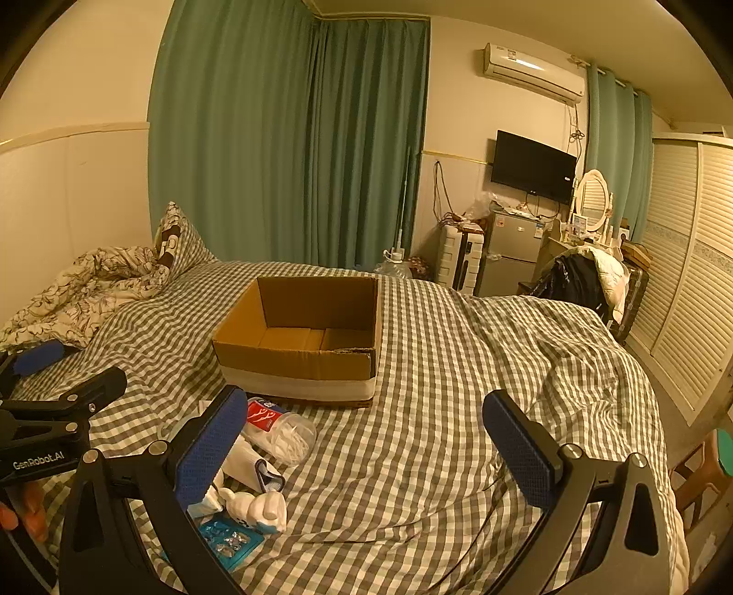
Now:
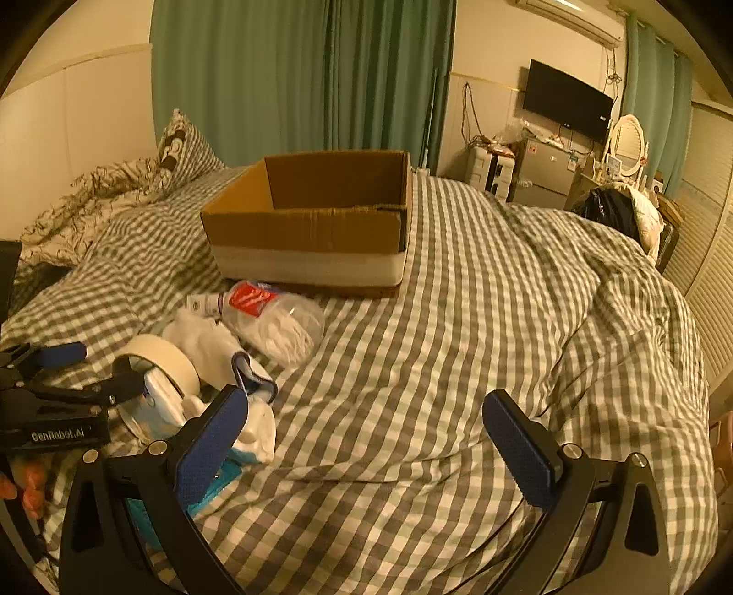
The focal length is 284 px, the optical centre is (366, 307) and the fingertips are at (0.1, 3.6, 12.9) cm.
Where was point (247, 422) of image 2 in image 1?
[268, 505]
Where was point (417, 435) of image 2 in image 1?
[387, 510]
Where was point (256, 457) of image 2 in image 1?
[276, 529]
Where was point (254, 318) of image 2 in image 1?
[264, 431]
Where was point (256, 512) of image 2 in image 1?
[281, 563]
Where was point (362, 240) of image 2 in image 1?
[342, 371]
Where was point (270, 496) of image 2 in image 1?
[287, 553]
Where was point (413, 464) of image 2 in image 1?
[386, 529]
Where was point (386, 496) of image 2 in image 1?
[368, 550]
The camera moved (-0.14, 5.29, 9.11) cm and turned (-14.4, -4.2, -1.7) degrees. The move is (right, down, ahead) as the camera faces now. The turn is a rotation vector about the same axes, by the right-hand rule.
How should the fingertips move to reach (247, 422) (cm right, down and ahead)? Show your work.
Same point in image 1: (268, 505)
Lens distortion: too large to triangulate
Estimated depth ≈ 16.3 cm
Right of the camera ≈ -7.8 cm
Down from the camera ≈ 7.6 cm
From the fingertips = (right, down, depth) - fingertips = (-7.8, 7.6, 16.3) - (0.1, 3.6, 12.9) = (-7.9, 4.0, 3.4) cm
Would closing now pinch that exact spot? no
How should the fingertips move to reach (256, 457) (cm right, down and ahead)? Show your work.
Same point in image 1: (276, 529)
Lens distortion: too large to triangulate
Estimated depth ≈ 15.9 cm
Right of the camera ≈ -7.3 cm
Down from the camera ≈ 10.0 cm
From the fingertips = (right, down, depth) - fingertips = (-7.3, 10.0, 15.9) - (0.1, 3.6, 12.9) = (-7.4, 6.4, 3.0) cm
Would closing now pinch that exact spot? no
